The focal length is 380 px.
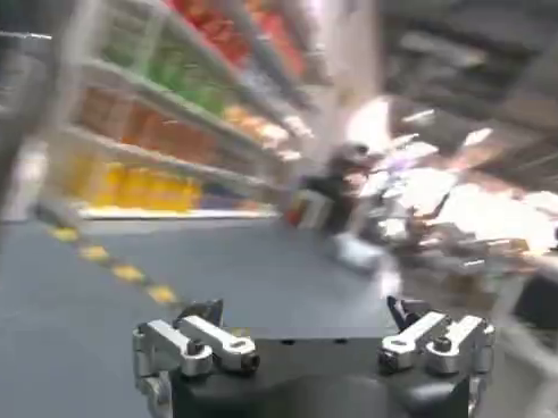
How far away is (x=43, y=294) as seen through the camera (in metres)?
1.121

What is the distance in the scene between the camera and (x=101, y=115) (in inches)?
63.65

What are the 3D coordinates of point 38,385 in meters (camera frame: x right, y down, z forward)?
(-0.499, 0.365, 0.780)

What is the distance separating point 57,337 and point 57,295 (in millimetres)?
231

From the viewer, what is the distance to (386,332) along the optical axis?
90.19 inches

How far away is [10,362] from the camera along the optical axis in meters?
0.810

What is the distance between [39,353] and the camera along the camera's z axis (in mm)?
871

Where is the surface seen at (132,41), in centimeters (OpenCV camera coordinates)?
(-58.9, -67.3, 153.6)

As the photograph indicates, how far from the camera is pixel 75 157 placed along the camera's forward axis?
1.674 m

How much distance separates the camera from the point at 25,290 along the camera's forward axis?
1100mm

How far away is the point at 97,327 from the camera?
107.0 centimetres

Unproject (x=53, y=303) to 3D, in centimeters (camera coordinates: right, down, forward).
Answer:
(-65.1, 27.5, 109.6)

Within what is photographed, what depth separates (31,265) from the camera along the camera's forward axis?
126.1cm
